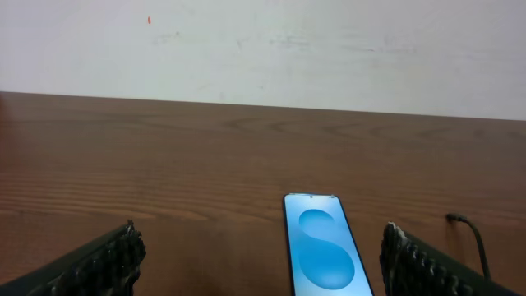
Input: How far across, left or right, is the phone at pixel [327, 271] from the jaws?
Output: right: 0.062 meters
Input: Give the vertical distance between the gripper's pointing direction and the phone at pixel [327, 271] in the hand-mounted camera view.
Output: down: 0.153 meters
